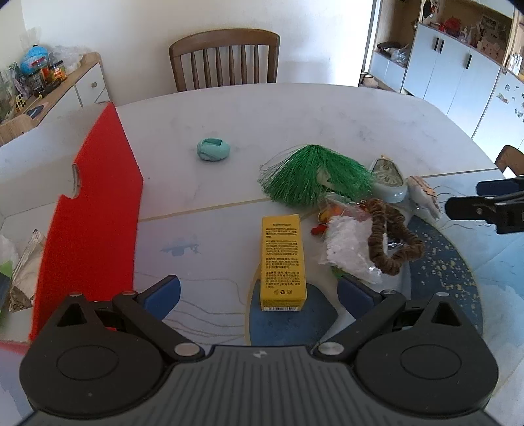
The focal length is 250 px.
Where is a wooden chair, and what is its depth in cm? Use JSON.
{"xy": [226, 38], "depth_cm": 79.6}
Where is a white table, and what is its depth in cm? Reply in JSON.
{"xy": [295, 111], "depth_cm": 37.0}
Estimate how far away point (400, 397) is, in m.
0.036
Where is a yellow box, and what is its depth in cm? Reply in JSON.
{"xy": [283, 262], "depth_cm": 17.5}
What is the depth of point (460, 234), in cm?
22.9
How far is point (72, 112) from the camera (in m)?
0.174
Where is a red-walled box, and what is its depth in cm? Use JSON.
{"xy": [95, 210], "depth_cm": 14.7}
